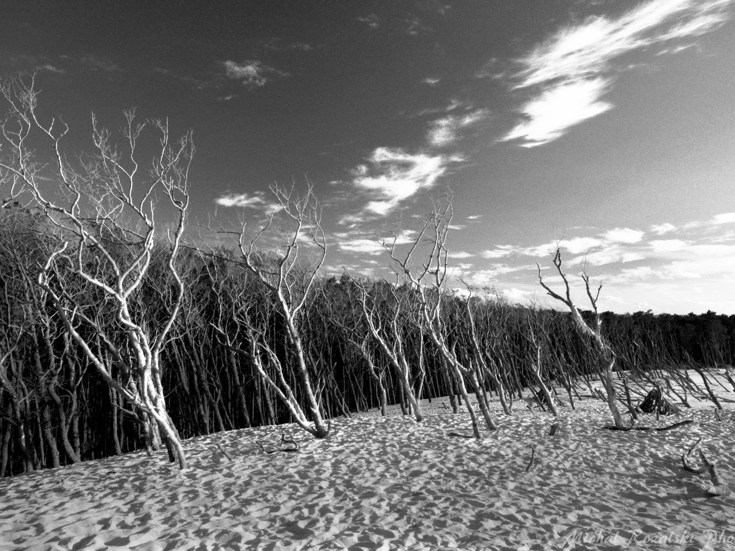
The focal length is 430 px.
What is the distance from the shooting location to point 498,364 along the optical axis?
20.9 meters

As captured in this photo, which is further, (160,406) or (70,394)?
(70,394)

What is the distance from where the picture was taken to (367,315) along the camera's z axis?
38.5 feet

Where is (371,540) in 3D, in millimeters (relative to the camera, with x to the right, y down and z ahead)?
(55, 2977, 4804)

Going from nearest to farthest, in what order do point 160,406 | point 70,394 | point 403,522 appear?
point 403,522 < point 160,406 < point 70,394

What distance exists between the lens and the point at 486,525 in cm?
498

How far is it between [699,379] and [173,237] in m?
32.7

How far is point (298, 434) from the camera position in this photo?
432 inches

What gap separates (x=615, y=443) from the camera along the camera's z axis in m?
8.42

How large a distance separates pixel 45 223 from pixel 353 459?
10.3 meters

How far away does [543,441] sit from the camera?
28.5 ft

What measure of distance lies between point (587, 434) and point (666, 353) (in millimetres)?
11234

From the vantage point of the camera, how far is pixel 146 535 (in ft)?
17.1

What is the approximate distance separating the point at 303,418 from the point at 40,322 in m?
7.39

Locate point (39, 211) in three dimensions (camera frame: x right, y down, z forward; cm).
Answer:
(-851, -164, 1153)

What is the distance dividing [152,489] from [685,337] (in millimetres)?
40506

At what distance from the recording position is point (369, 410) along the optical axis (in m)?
22.0

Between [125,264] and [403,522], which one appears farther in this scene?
[125,264]

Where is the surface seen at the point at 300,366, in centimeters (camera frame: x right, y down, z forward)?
(-153, 210, 994)

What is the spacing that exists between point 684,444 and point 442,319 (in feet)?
40.4

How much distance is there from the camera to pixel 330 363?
19223mm

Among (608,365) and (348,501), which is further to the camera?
(608,365)

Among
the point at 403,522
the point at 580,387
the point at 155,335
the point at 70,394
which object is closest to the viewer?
the point at 403,522
